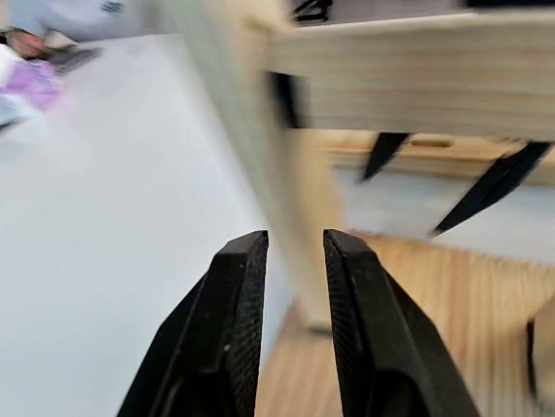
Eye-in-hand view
I want the one farther from the camera, the point at (430, 257) or the crossbar at (424, 88).
Answer:
The point at (430, 257) is further.
What depth does the camera see the point at (448, 313) at? No need to be exact.
Answer:
Looks like 16 cm.
how far away is the point at (486, 316) from the camera in this shot
No need to be exact.
Answer:
Roughly 16 cm from the viewpoint.
I want to know how far the point at (325, 39) is from the camera. No need to be exact.
Answer:
8 cm from the camera.
From this vantage point, how far off is the point at (382, 301)? No need to be exact.
Answer:
It's 6 cm away.
Based on this photo, what's the distance between the crossbar at (424, 88) and the point at (430, 257)? No need to be exact.
Answer:
They're about 14 cm apart.
depth of the point at (79, 2) relative to the point at (274, 136), how much more
No need to be exact.
Answer:
77 cm farther.
